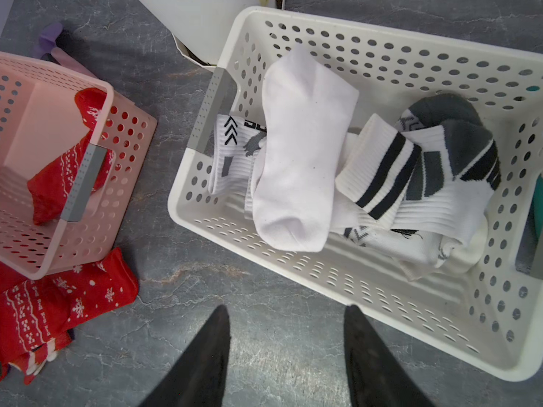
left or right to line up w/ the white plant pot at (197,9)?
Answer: left
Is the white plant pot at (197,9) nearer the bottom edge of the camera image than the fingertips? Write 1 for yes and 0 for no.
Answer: 0
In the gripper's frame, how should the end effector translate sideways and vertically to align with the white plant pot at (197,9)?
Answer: 83 mm left, 119 mm up
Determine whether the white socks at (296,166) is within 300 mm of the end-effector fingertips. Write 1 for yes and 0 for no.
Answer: 1
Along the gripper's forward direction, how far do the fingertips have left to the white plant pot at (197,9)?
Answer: 208 mm
